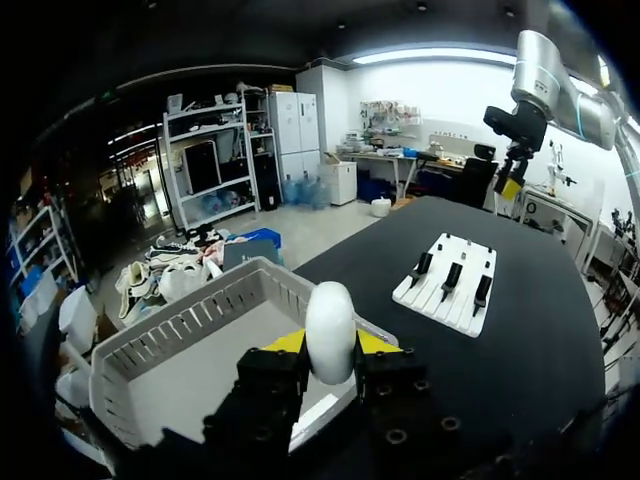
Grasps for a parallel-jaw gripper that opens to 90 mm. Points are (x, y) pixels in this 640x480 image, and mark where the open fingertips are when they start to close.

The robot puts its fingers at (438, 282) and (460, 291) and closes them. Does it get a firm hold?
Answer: Yes

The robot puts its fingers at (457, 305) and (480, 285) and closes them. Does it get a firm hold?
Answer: No

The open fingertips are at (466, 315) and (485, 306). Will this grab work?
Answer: Yes

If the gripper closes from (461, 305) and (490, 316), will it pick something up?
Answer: Yes

